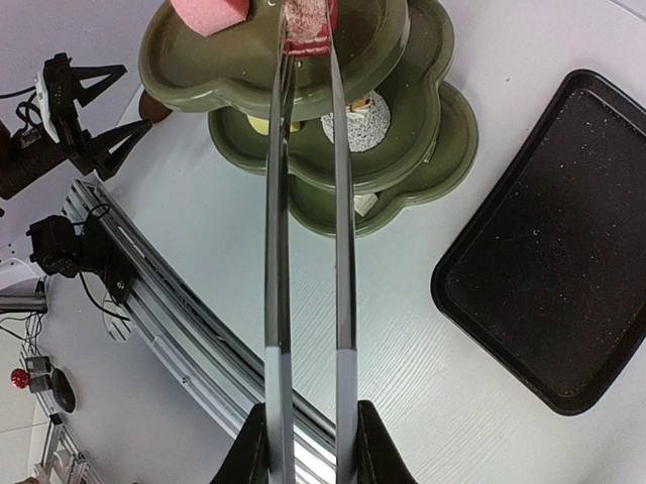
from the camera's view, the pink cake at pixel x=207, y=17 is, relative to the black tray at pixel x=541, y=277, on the left.
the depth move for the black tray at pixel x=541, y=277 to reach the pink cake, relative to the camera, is closer
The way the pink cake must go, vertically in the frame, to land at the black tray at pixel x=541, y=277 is down.
